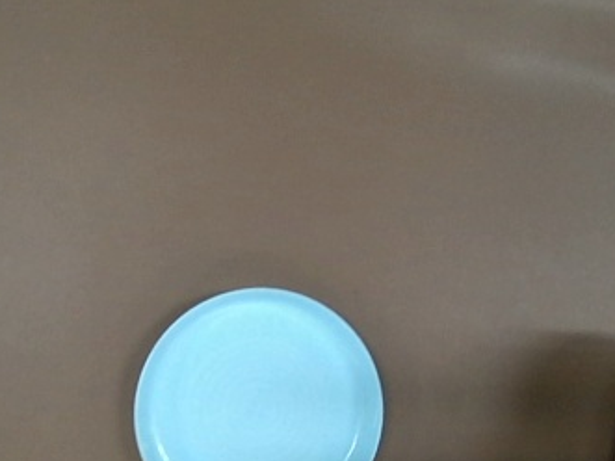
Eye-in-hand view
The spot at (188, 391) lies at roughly 529 millimetres from the camera.
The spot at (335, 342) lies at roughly 548 millimetres from the camera.
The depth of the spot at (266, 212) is 562 millimetres.
